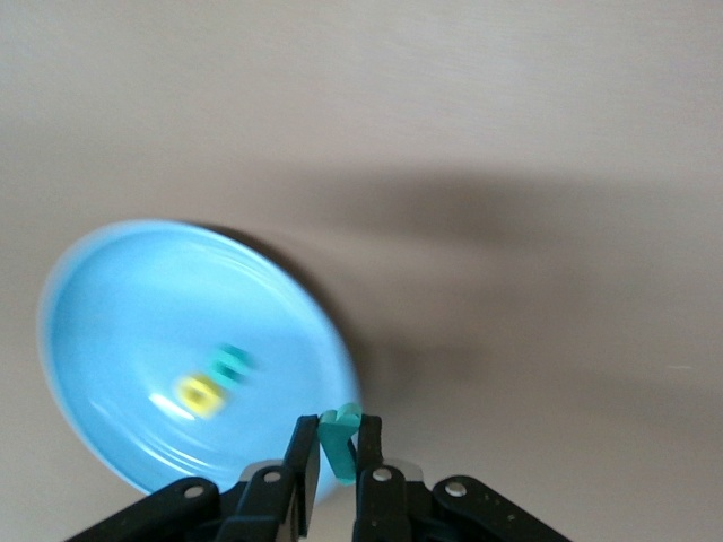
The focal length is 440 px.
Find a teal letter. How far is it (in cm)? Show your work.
Location: (339, 435)
Opposite edges: (334, 474), (341, 407)
Size in the image = √((341 - 334)² + (474 - 407)²) = 67 px
Physical size ≈ 2.3 cm
Distance from the camera = focal length · physical size / size in the image = 440 · 2.3 / 67 = 15.1 cm
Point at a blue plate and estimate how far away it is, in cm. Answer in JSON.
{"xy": [113, 295], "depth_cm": 25.7}
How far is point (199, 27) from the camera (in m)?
0.209
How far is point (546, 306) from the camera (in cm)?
22.1
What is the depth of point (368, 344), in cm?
24.7
